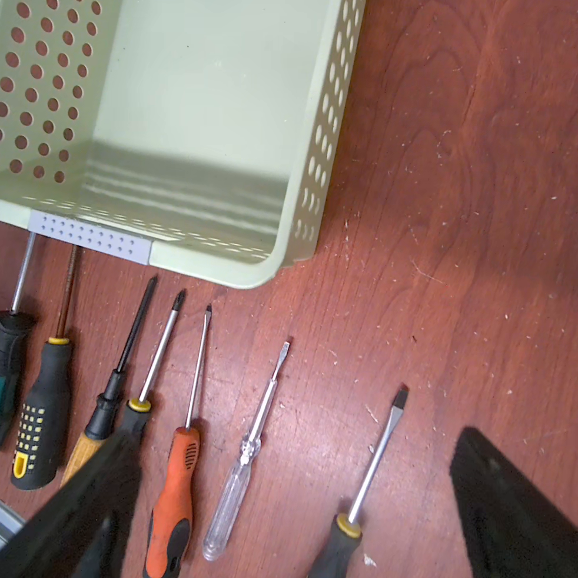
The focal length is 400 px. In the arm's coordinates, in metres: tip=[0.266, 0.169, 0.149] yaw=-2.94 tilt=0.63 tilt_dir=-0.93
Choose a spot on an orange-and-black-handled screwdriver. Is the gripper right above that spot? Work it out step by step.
Orange-and-black-handled screwdriver: pixel (169, 527)
Spot straight below the gripper: (379, 350)
Offset right in the image ≈ -0.125 m
Offset up in the image ≈ -0.102 m
Image right, in the arm's axes = (cos(yaw), sin(yaw)) = (cos(-2.94), sin(-2.94)) = (-0.980, -0.200)
Image up, in the arm's axes = (-sin(yaw), cos(yaw)) = (0.200, -0.980)
Move = offset right × image right + offset up × image up = -0.125 × (-0.980, -0.200) + (-0.102) × (0.200, -0.980) = (0.102, 0.125) m
Goal = tip + move = (0.266, 0.169) + (0.102, 0.125) = (0.368, 0.294) m
Distance to move = √(0.102² + 0.125²) = 0.161 m
Lined up (within 0.02 m)? 0.161 ≥ 0.02, so no
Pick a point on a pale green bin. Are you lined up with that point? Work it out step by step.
Pale green bin: pixel (153, 127)
Spot straight below the gripper: (379, 350)
Offset right in the image ≈ -0.159 m
Offset up in the image ≈ 0.139 m
Image right, in the arm's axes = (cos(yaw), sin(yaw)) = (cos(-2.94), sin(-2.94)) = (-0.980, -0.200)
Image up, in the arm's axes = (-sin(yaw), cos(yaw)) = (0.200, -0.980)
Move = offset right × image right + offset up × image up = -0.159 × (-0.980, -0.200) + 0.139 × (0.200, -0.980) = (0.184, -0.104) m
Goal = tip + move = (0.266, 0.169) + (0.184, -0.104) = (0.450, 0.065) m
Distance to move = √(0.184² + (-0.104)²) = 0.211 m
Lined up (within 0.02 m)? 0.211 ≥ 0.02, so no
